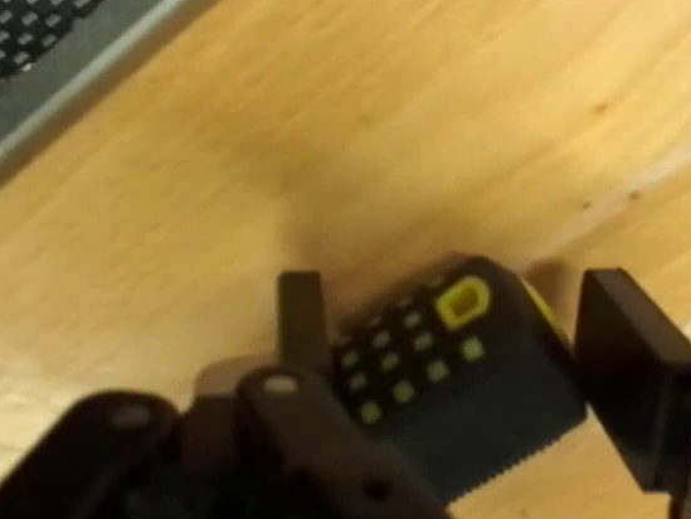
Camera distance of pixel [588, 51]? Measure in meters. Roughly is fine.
0.16
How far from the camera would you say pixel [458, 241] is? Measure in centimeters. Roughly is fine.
18
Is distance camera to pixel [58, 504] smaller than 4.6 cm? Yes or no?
No
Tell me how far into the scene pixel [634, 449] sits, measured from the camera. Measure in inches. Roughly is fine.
6
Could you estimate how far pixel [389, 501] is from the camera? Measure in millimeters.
90
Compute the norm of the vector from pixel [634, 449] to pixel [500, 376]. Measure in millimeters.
24
